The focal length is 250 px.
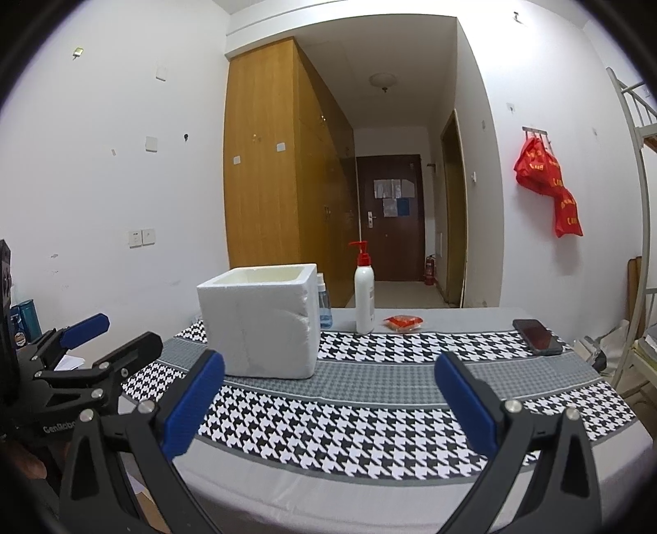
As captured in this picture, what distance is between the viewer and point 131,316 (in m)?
0.964

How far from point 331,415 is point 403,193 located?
3.873 metres

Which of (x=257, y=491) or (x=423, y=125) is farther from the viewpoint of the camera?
(x=423, y=125)

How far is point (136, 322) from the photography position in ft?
3.268

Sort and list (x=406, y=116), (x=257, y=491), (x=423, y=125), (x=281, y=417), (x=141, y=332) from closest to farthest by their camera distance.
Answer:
(x=257, y=491), (x=281, y=417), (x=141, y=332), (x=406, y=116), (x=423, y=125)

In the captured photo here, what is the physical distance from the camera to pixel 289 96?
1384mm

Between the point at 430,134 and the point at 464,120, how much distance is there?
5.904 ft

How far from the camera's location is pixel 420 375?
36.6 cm

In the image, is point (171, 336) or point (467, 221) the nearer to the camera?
point (171, 336)

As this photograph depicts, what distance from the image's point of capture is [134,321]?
3.214 feet

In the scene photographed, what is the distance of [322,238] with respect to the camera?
6.821 ft

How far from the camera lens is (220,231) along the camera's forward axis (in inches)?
65.77

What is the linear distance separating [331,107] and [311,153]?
1.110m

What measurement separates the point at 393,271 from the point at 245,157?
2.993m

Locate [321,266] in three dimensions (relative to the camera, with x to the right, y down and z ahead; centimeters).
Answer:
(-6.2, -10.8, 208.5)

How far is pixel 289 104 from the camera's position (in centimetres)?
140.2

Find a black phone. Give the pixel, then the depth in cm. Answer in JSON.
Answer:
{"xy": [537, 336], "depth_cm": 38.4}

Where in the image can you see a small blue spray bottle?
[324, 306]

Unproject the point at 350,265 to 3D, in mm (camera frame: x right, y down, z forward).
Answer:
(272, -188, 3222)
